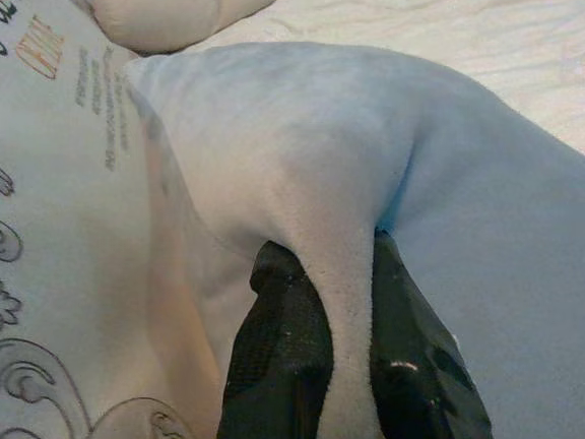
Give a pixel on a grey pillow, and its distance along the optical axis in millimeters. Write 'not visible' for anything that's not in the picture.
(x=313, y=180), 78 mm
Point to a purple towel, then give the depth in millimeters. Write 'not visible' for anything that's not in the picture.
not visible
